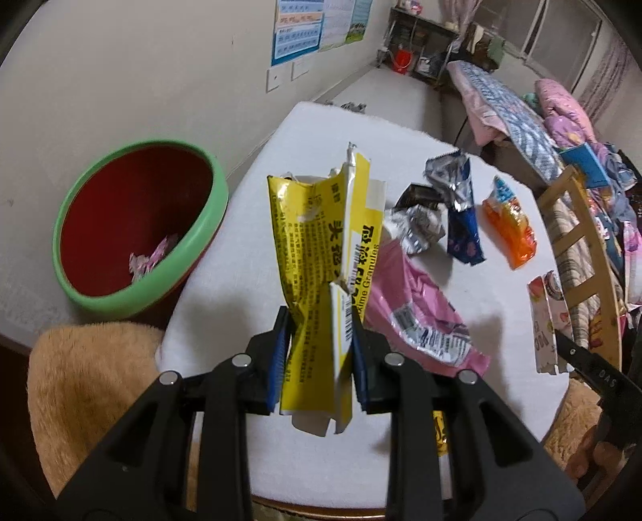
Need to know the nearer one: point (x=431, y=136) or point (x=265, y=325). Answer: Point (x=265, y=325)
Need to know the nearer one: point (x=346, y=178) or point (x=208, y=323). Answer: Point (x=346, y=178)
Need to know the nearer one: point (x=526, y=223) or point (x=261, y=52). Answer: Point (x=526, y=223)
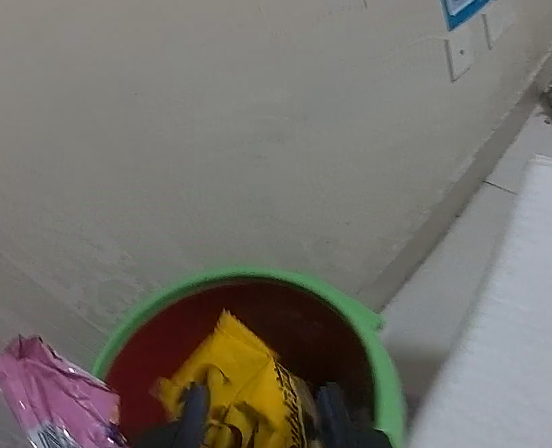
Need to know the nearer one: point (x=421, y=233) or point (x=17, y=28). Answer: Point (x=17, y=28)
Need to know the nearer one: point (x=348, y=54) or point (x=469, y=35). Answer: Point (x=348, y=54)
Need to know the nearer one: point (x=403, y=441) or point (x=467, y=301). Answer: Point (x=403, y=441)
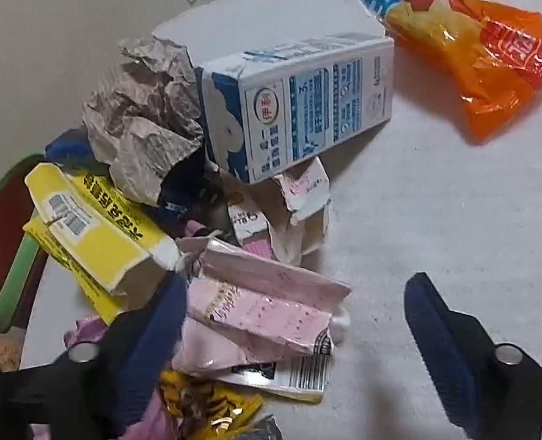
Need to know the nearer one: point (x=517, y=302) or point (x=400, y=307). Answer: Point (x=517, y=302)
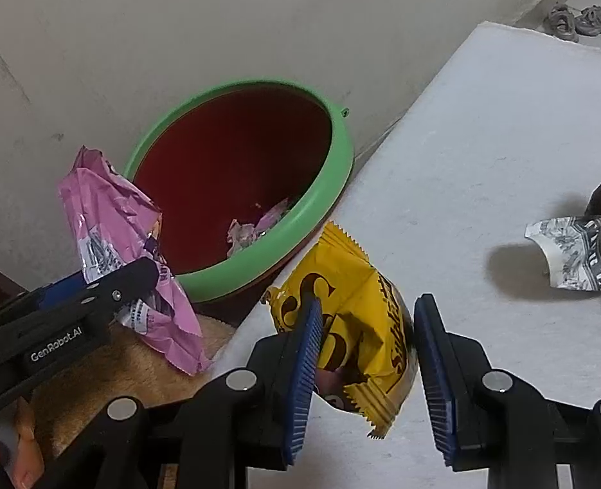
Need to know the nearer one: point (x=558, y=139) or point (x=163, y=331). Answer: Point (x=163, y=331)
